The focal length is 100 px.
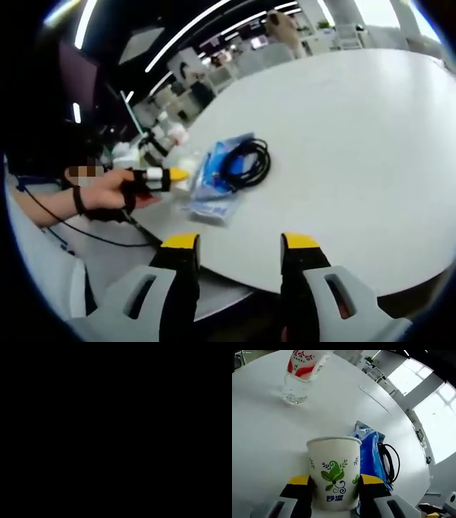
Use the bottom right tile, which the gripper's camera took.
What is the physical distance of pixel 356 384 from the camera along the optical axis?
0.428 metres

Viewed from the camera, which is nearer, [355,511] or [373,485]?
[373,485]

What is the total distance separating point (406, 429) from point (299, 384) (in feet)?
2.703

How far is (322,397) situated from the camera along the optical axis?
0.713ft

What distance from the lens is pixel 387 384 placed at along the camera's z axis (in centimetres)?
295.4

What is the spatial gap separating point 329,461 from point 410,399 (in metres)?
3.473

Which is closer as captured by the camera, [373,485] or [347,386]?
[373,485]

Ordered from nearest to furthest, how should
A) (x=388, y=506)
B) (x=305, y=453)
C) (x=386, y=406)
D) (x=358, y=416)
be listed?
(x=388, y=506) → (x=305, y=453) → (x=358, y=416) → (x=386, y=406)

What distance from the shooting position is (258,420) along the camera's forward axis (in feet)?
0.337

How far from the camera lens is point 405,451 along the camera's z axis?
1.380ft

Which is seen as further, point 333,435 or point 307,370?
point 333,435

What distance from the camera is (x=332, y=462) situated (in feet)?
0.285

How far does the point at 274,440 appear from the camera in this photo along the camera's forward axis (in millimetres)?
110

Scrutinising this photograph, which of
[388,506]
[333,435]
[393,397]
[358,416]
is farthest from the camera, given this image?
[393,397]

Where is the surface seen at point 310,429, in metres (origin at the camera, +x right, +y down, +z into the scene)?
(-0.058, -0.008, 0.157)

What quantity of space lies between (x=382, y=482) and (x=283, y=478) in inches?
4.69

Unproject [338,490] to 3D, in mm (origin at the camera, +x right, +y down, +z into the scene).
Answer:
(-4, 56, 82)

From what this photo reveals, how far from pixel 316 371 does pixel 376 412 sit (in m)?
0.331

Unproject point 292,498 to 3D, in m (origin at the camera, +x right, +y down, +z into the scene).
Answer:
(-0.042, 0.055, 0.057)

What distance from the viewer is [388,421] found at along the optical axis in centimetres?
42.8

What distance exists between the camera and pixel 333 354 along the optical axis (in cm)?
63.2

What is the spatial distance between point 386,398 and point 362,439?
748mm

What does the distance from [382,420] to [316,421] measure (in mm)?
306
